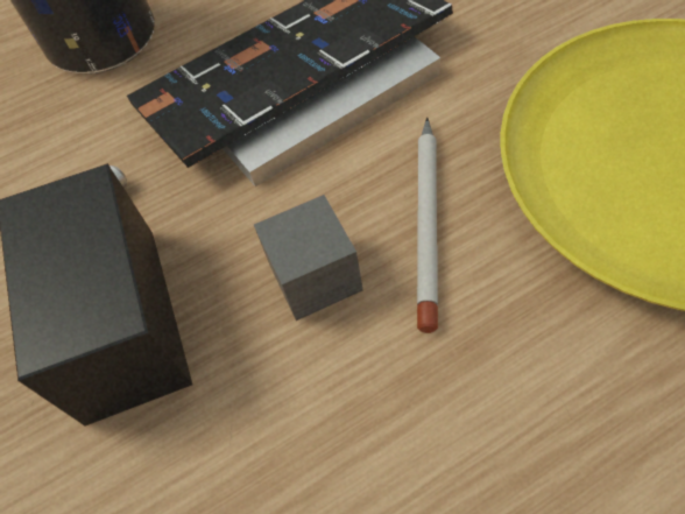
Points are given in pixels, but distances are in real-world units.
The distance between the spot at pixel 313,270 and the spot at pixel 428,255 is 55 mm.
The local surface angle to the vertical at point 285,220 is 90°.
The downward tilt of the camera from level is 57°.
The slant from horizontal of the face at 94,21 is 90°.
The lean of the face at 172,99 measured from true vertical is 78°.
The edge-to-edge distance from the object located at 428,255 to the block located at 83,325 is 96 mm.
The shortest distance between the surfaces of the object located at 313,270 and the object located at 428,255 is 24 mm.
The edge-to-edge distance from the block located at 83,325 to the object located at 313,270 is 47 mm.
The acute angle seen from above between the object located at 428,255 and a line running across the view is 86°.
